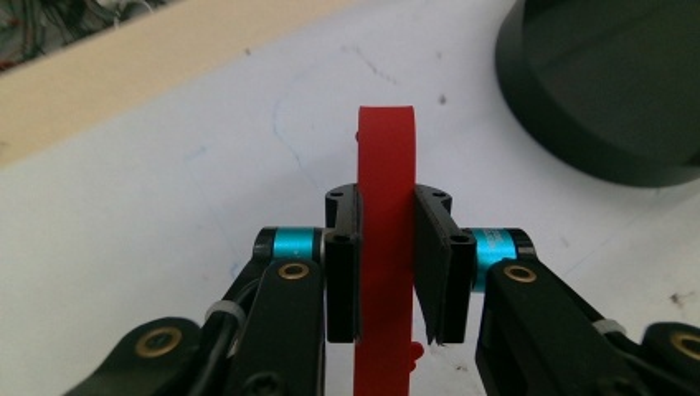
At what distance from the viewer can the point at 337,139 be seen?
0.200 metres

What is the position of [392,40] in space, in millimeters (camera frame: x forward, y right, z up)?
(225, 26, 99)

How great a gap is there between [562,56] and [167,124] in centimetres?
24.1

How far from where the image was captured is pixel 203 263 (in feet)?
0.576

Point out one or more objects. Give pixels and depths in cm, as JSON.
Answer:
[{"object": "red strap", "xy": [383, 248], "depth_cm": 9.5}]

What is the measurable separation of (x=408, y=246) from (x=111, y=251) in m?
0.157

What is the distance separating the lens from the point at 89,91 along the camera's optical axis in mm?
207

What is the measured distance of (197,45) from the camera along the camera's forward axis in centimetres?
22.1

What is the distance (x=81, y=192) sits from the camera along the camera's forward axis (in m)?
0.186

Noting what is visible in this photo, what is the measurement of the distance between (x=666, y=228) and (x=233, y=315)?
22.5 cm

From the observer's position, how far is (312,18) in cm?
22.9

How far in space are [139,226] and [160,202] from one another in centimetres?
1.6

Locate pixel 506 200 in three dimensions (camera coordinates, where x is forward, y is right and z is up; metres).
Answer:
(0.191, 0.083, -0.001)

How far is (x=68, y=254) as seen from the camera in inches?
6.88

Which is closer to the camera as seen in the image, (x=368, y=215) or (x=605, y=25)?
(x=368, y=215)

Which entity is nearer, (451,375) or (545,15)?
(451,375)

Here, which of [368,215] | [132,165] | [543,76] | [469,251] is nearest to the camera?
[469,251]

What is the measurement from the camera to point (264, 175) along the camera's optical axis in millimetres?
192
